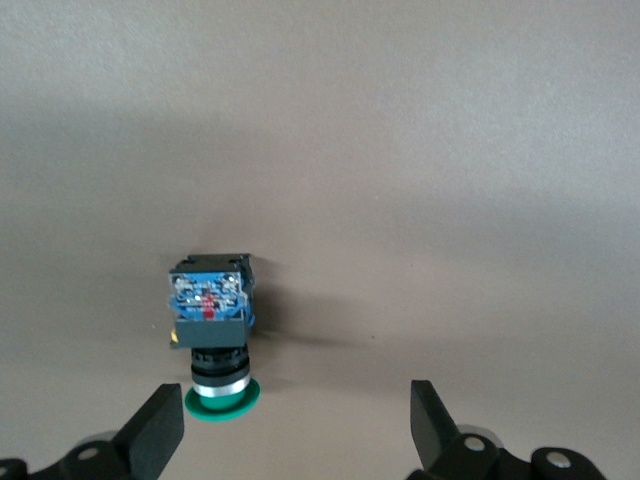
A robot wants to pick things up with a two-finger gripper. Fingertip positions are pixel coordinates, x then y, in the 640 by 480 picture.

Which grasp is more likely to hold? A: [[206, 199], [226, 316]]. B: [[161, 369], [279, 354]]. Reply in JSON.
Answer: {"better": "B", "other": "finger_hits_object"}

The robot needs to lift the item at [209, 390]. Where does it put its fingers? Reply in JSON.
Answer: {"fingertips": [[157, 330], [276, 325]]}

